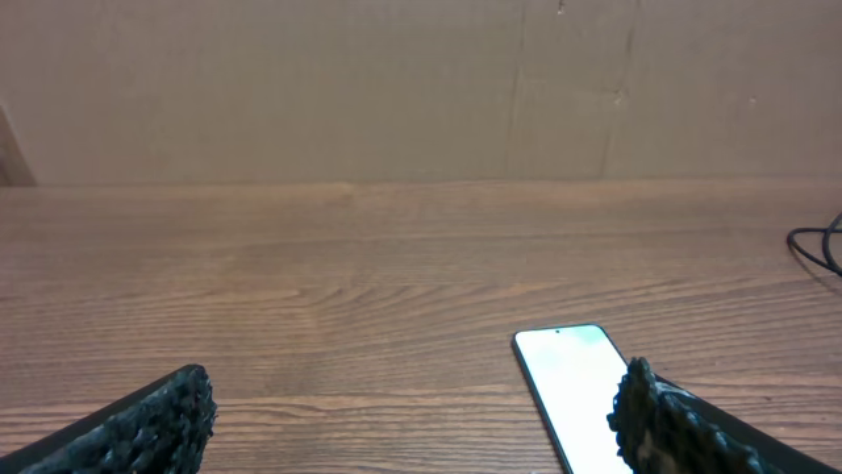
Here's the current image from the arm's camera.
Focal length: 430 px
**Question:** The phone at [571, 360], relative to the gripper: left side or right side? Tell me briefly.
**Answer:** Should be right.

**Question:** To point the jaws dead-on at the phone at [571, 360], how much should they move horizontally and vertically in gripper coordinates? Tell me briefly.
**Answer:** Go 11.0 centimetres to the right and 14.6 centimetres down.

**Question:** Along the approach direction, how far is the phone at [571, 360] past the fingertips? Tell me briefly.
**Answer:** Close to 17.1 centimetres.

